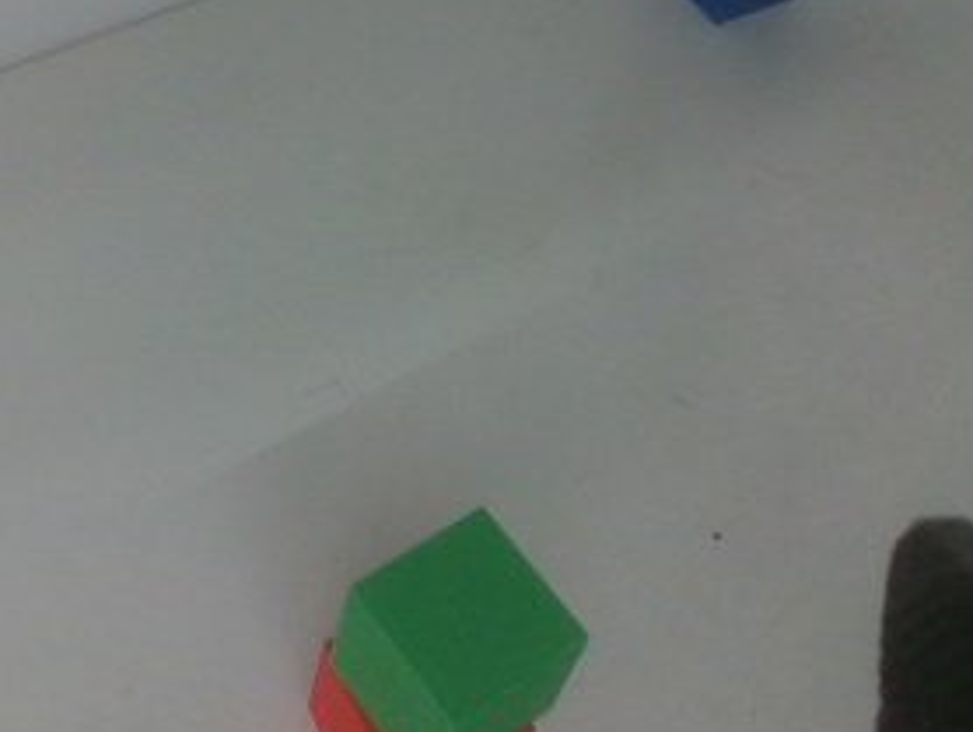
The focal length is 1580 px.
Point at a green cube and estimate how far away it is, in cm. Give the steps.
Position in the image: (460, 639)
Endpoints: (396, 559), (514, 729)
Span in pixels = √((514 - 396)² + (729 - 559)²) = 207 px
Actual span ≈ 5.8 cm
Distance = focal length · actual span / span in pixels = 1580 · 5.8 / 207 = 44.3 cm
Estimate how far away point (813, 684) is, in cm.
56.5
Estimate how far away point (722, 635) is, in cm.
57.6
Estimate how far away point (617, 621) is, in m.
0.576
